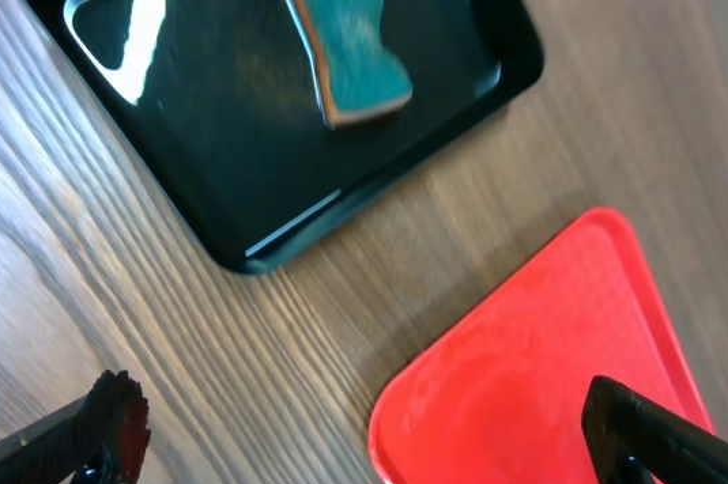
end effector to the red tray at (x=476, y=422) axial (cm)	18
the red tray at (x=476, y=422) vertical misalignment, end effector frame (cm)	down 20
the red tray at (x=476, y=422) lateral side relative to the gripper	right
